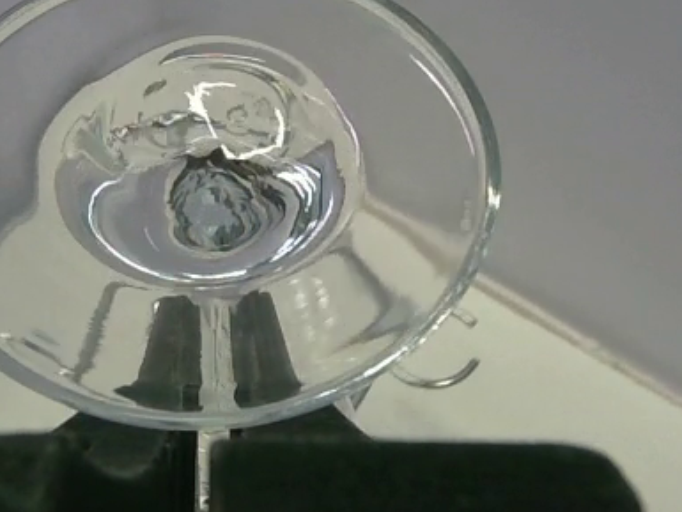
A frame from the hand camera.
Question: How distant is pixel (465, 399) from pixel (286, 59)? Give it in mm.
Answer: About 467 mm, straight-line.

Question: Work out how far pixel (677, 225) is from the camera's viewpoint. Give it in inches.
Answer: Estimated at 18.2 in.

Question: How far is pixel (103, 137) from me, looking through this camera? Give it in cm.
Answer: I'd say 14.9 cm.

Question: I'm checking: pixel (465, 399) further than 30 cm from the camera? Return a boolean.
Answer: true

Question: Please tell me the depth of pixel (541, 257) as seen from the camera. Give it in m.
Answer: 0.587 m or so.

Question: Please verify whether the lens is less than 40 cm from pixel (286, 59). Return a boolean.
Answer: true

